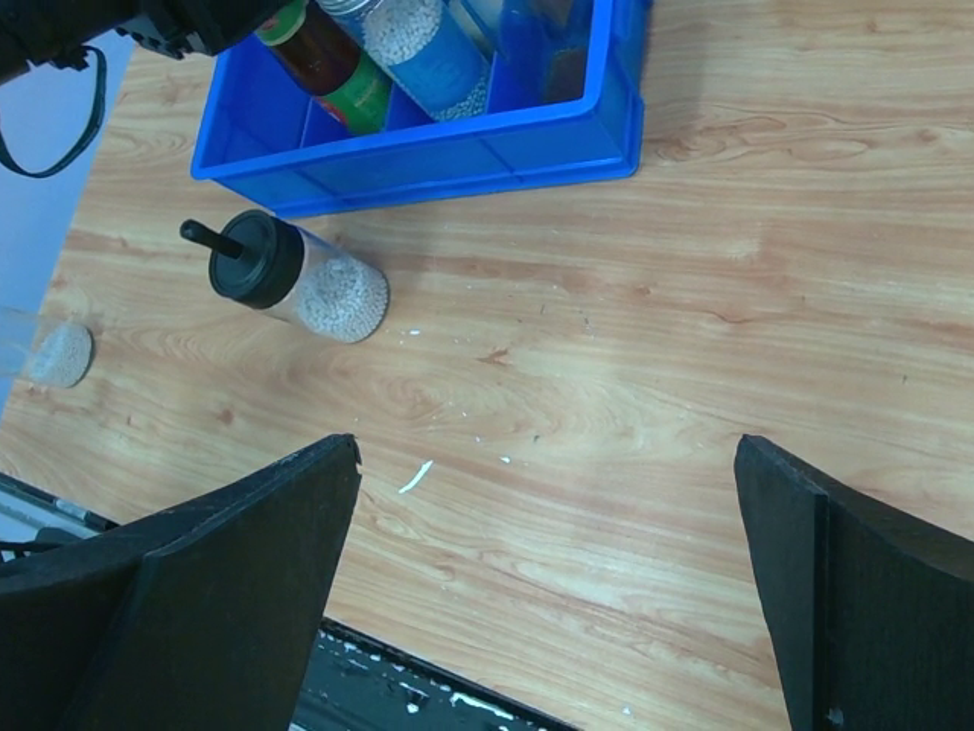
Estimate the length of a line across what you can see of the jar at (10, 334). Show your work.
Physical size ~ 6.3 cm
Edge pixels: (2, 376), (16, 310)
Apparent size = sqrt((16 - 2)**2 + (376 - 310)**2) = 67 px
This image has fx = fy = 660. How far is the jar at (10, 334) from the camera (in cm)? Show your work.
Depth = focal length * physical size / apparent size = 660 * 6.3 / 67 = 62.1 cm
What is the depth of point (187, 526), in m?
0.090
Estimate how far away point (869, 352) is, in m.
0.353
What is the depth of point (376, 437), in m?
0.478
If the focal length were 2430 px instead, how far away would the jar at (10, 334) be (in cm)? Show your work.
Depth = focal length * physical size / apparent size = 2430 * 6.3 / 67 = 228.5 cm
